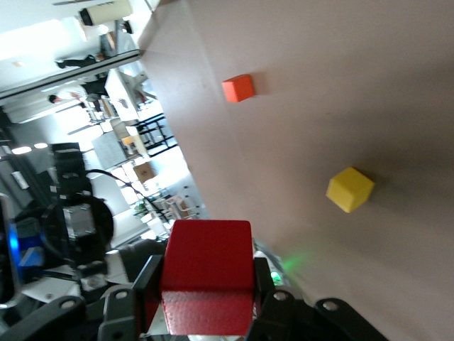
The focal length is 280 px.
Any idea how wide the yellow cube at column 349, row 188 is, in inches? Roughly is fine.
approx. 3 inches
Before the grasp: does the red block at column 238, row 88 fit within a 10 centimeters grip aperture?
yes
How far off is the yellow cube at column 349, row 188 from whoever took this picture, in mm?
approx. 454 millimeters
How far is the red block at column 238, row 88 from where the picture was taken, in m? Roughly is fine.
approx. 0.63 meters
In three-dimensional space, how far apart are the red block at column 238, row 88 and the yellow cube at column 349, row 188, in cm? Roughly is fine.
approx. 33 centimeters
